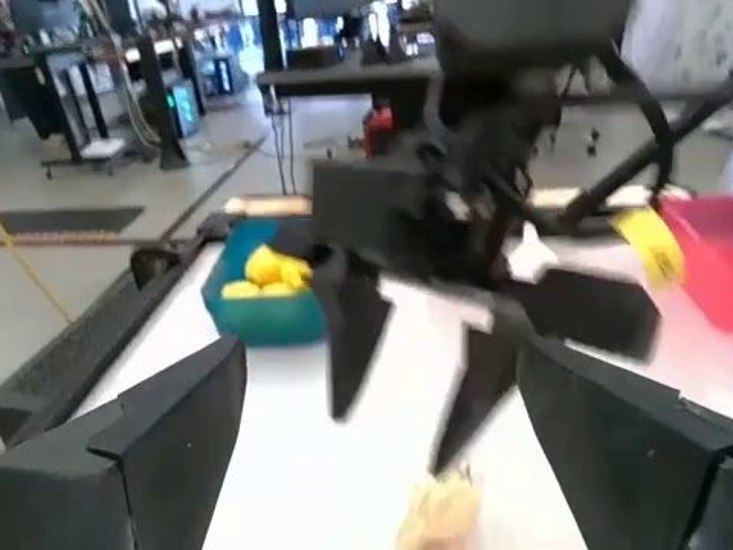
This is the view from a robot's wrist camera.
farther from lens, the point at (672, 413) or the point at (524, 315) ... The point at (524, 315).
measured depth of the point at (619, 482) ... 3.0 in.
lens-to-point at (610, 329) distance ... 7.0 in.
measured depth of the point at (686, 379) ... 17.1 in.
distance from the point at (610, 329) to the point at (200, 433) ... 5.9 in.
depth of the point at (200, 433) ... 3.1 in.
